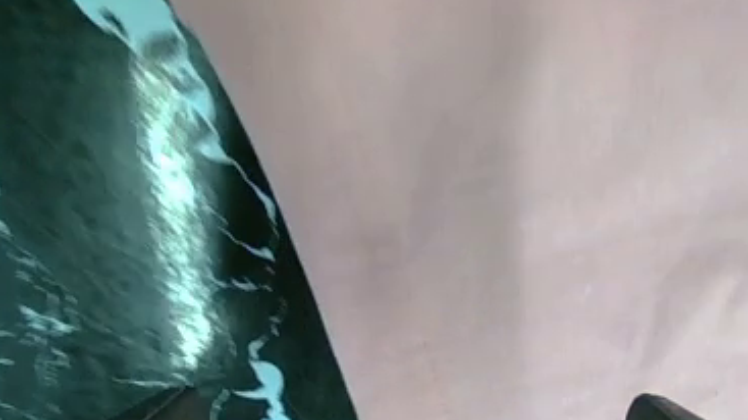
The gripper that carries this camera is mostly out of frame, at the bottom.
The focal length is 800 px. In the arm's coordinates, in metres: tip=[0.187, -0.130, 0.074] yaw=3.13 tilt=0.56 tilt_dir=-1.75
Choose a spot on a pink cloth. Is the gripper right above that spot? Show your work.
Pink cloth: at (622, 109)
Spot straight below the gripper: (391, 313)
Gap right in the picture ~ 0.057 m
Gap up in the picture ~ 0.054 m
Picture right, in the arm's axes = (cos(yaw), sin(yaw)) = (cos(3.13), sin(3.13)) = (-1.000, 0.012)
Picture up, in the arm's axes = (-sin(yaw), cos(yaw)) = (-0.012, -1.000)
Move = gap right * picture right + gap up * picture up = 0.057 * (-1.000, 0.012) + 0.054 * (-0.012, -1.000) = (-0.058, -0.053) m
Target = tip + move = (0.187, -0.130) + (-0.058, -0.053) = (0.129, -0.183) m
Distance to move = sqrt((-0.058)**2 + (-0.053)**2) = 0.079 m
Lined up (within 0.02 m)? 0.079 >= 0.02, so no
